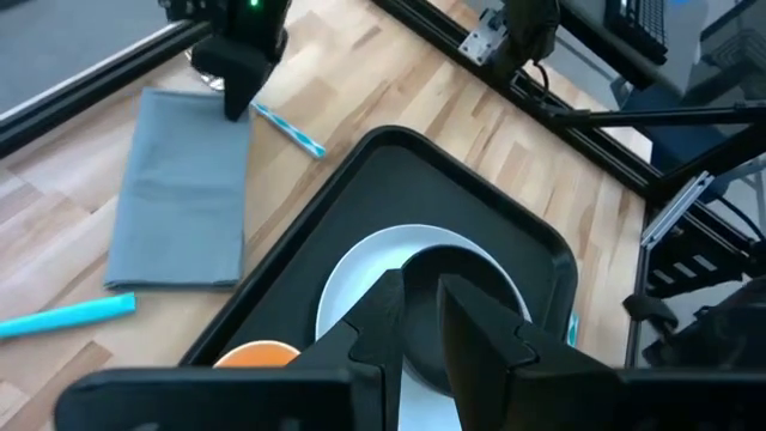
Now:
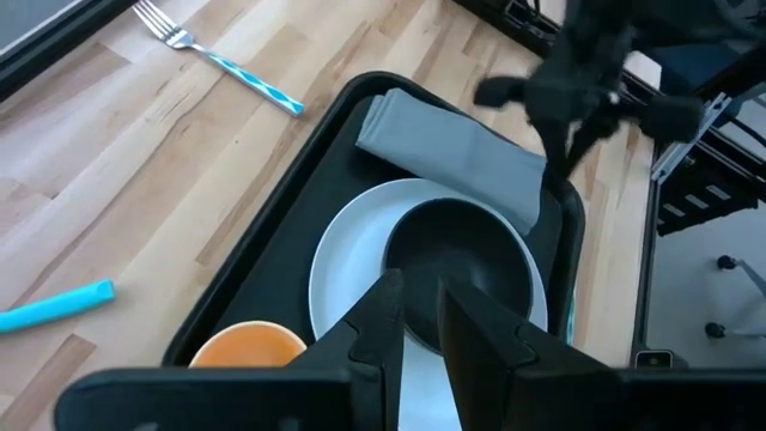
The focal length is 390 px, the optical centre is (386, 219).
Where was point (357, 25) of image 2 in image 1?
[379, 83]
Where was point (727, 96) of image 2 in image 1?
[710, 174]
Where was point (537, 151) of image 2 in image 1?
[535, 208]
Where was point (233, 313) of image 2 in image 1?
[246, 332]
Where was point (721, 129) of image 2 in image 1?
[708, 205]
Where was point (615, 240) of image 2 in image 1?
[606, 298]
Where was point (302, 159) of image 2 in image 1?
[321, 197]
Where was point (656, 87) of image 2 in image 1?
[646, 160]
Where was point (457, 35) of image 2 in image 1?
[467, 99]
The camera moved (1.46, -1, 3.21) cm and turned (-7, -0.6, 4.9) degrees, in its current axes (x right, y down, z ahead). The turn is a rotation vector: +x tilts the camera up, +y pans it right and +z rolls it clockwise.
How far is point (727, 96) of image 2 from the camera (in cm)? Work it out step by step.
In image 1: (710, 174)
Lens distortion: small
Corrected for the turn = (710, 174) rotated by (7, 0.6, -4.9) degrees = (718, 95)
Disparity in x = 718 - 727 = -9 px, too small to triangulate
Depth by eye: about 59.4 cm
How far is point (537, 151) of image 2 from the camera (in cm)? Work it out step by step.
In image 1: (535, 208)
Lens distortion: small
Corrected for the turn = (535, 208) rotated by (7, 0.6, -4.9) degrees = (538, 147)
Disparity in y = 147 - 151 = -4 px, too small to triangulate
Depth by eye: about 56.8 cm
